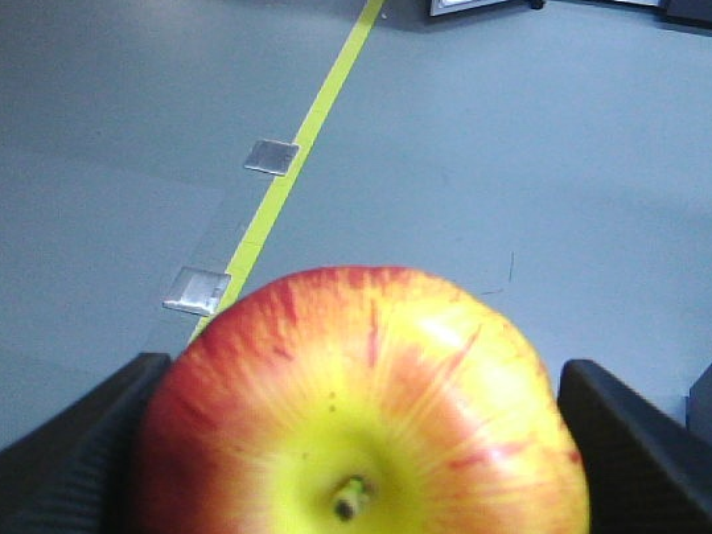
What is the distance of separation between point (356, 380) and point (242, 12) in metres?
2.247

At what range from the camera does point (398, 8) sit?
2120 mm

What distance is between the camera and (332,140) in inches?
69.19

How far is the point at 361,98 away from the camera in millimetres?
1856

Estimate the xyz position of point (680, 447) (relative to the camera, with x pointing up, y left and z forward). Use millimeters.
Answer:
(-25, -46, 93)

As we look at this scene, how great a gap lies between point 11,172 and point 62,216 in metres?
0.237

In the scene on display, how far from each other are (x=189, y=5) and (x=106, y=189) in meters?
0.844

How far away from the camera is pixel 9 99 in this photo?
1.915 meters

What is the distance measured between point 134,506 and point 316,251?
1433 mm

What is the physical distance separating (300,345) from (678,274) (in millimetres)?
1541

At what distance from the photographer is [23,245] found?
1579mm

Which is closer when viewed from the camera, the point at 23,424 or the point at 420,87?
the point at 23,424

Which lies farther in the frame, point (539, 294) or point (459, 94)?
point (459, 94)

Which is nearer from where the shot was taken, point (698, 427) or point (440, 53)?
point (698, 427)

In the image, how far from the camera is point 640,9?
2.068 meters

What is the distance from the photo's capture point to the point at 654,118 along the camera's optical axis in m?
1.763

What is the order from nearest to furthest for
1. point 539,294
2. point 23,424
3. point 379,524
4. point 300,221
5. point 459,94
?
point 379,524 → point 23,424 → point 539,294 → point 300,221 → point 459,94

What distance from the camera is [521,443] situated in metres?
0.099

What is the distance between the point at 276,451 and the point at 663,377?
138.1 cm

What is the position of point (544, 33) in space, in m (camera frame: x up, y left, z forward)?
(0.730, -0.590, 2.009)

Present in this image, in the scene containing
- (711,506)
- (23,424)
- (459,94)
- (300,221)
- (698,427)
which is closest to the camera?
(711,506)

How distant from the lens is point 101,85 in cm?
194.2

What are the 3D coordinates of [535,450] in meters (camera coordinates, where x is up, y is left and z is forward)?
(-0.028, -0.027, 0.099)
